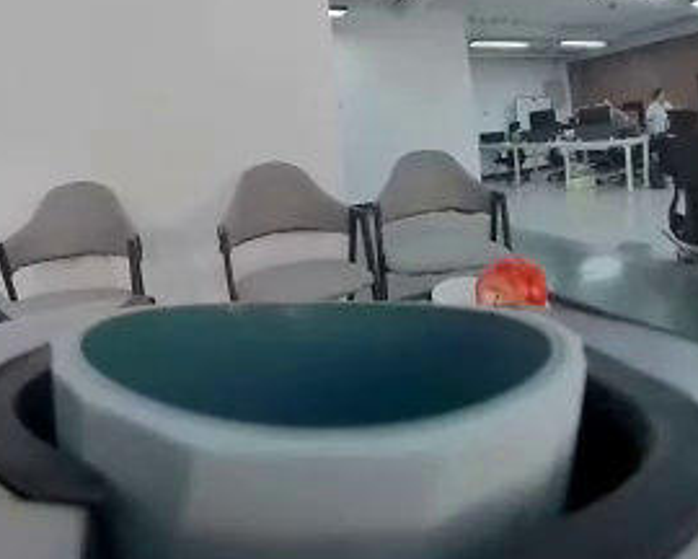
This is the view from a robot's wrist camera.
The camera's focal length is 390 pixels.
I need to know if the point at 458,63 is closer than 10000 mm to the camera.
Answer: Yes
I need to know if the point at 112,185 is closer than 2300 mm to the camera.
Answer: Yes
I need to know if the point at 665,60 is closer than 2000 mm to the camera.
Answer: No
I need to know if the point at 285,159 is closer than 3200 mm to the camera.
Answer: Yes
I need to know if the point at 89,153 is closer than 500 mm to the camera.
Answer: No
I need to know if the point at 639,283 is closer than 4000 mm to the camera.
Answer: Yes
